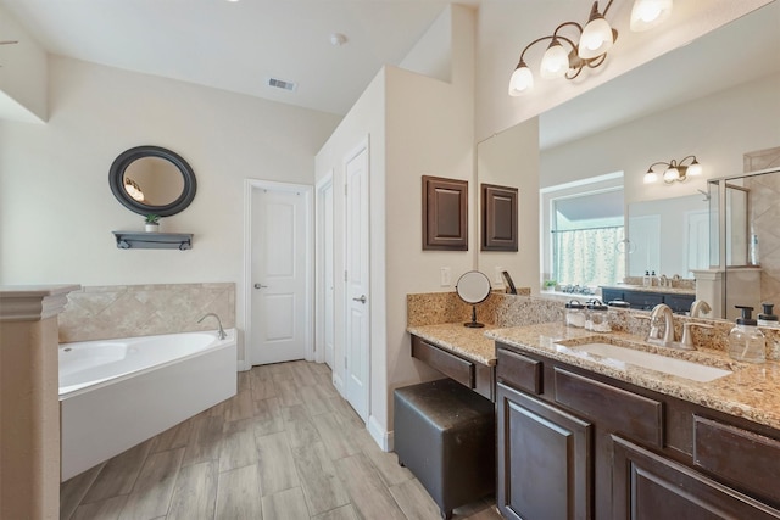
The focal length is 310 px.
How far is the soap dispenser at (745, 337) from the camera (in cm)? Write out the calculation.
Edges: (747, 305), (747, 362)
Physical size ≈ 19.3 cm
Size in pixels = 362 − 305 = 57 px
Distance = focal length × physical size / size in pixels = 310 × 19.3 / 57 = 105.0 cm
